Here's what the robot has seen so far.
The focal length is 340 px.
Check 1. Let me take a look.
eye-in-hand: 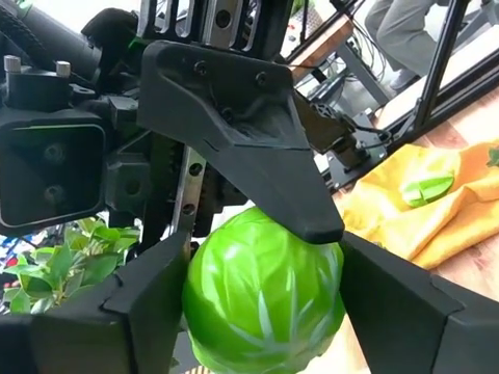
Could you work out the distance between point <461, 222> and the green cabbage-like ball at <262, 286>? approximately 496 millimeters
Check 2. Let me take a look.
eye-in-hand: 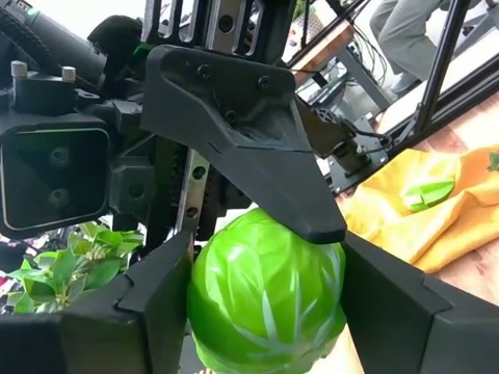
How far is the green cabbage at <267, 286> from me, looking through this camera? approximately 80 millimeters
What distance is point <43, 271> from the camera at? approximately 285 millimeters
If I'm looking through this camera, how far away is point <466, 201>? approximately 482 millimeters
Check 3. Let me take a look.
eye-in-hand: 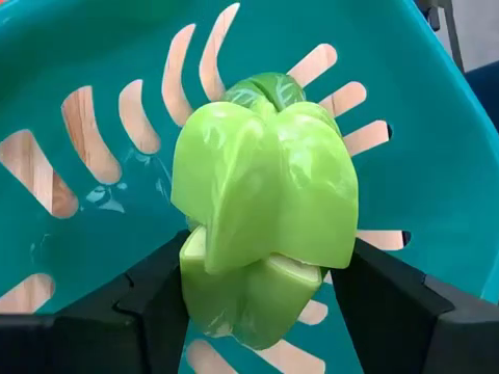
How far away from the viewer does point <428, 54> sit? approximately 164 millimeters
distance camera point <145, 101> approximately 177 millimeters
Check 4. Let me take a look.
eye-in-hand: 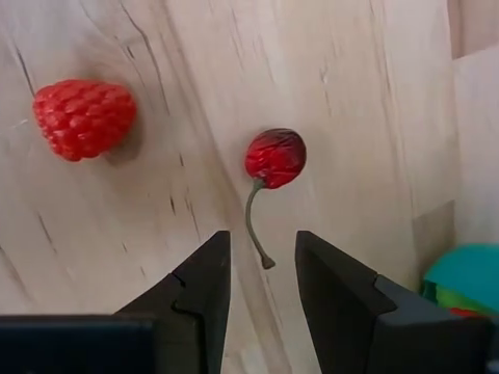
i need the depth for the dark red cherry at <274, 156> approximately 119 millimeters
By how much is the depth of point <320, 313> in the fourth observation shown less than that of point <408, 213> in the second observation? 473 millimeters
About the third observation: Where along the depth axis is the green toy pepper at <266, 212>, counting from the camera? approximately 79 millimeters
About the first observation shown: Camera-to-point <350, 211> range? approximately 660 millimeters
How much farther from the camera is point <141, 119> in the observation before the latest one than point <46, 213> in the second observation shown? 45 millimeters
